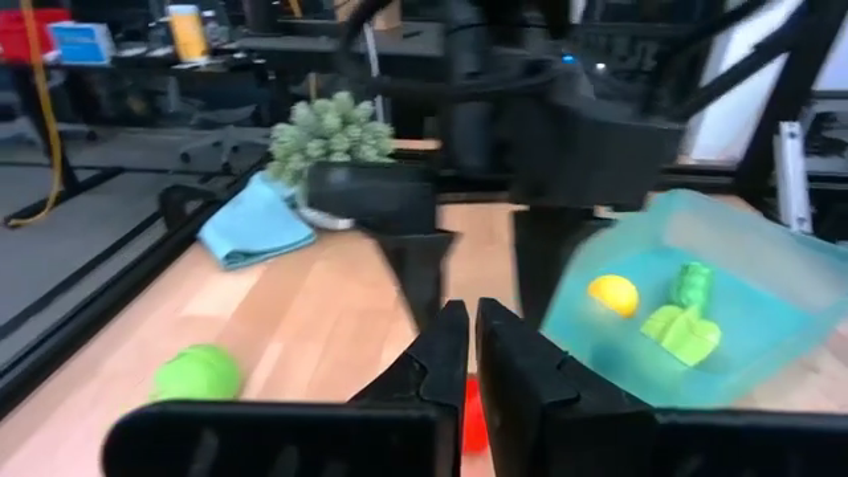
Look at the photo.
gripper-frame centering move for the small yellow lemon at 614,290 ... 15cm to the right, 11cm down.
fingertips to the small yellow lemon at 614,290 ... 29cm.
